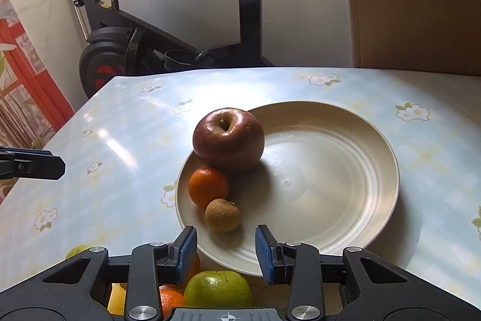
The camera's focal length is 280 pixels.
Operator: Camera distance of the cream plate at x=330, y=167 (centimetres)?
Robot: approx. 24.1 centimetres
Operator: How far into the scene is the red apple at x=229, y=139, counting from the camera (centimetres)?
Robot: approx. 23.3 centimetres
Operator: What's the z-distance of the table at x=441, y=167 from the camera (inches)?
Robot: approx. 8.1 inches
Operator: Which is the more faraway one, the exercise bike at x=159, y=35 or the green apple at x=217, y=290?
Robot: the exercise bike
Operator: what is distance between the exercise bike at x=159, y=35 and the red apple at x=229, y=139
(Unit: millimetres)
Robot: approx. 750 millimetres
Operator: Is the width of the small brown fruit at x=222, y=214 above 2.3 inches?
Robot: no
